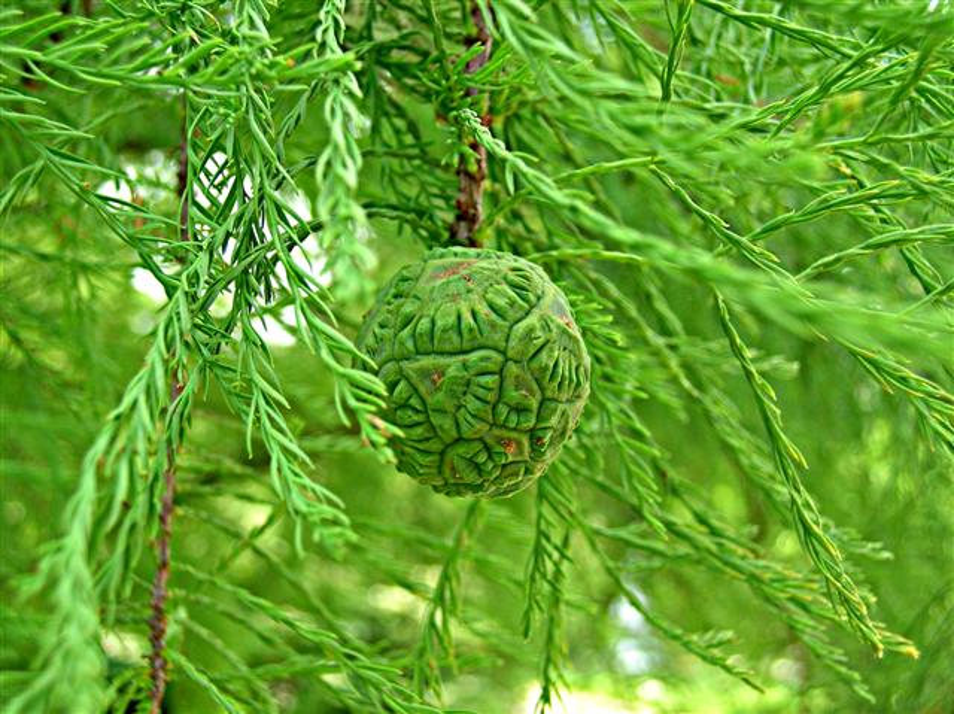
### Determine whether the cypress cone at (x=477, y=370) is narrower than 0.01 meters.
No

